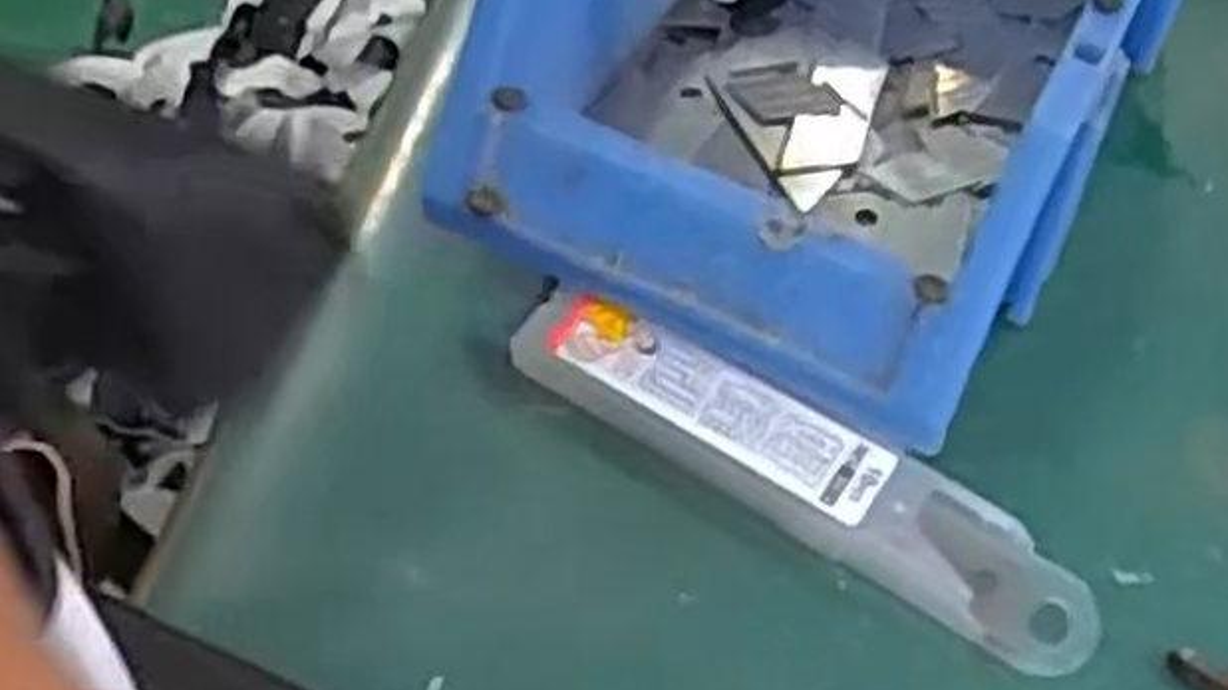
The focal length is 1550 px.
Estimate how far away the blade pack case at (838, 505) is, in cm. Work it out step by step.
Edge pixels: (530, 312), (1099, 647)
Physical span ≈ 13.2 cm
Apparent span = √((1099 - 530)² + (647 - 312)²) = 660 px
Depth = focal length · physical span / apparent span = 1550 · 13.2 / 660 = 31.0 cm
